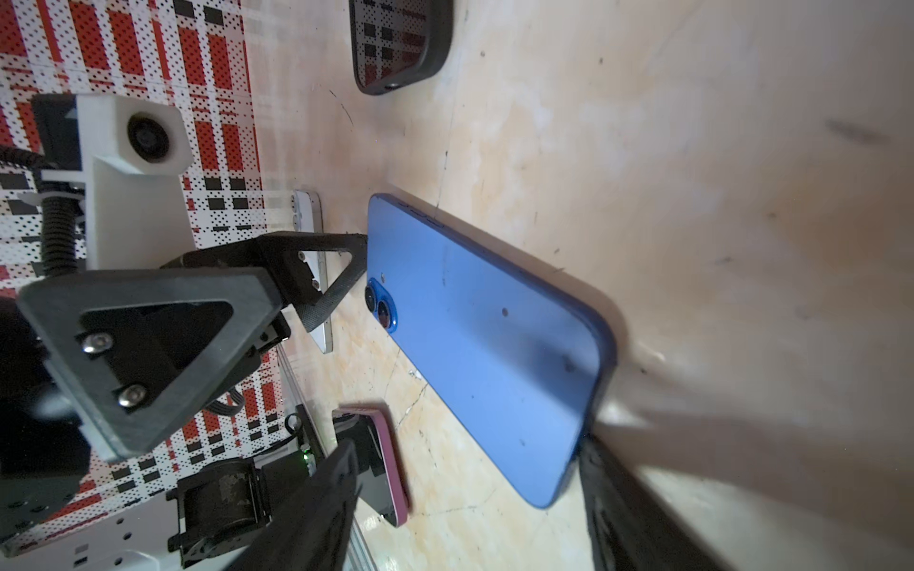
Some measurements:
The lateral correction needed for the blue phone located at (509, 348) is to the right.
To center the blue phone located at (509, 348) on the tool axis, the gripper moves 1.7 centimeters to the right and 2.1 centimeters up.
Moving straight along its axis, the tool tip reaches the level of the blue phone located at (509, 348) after 2.3 centimeters.
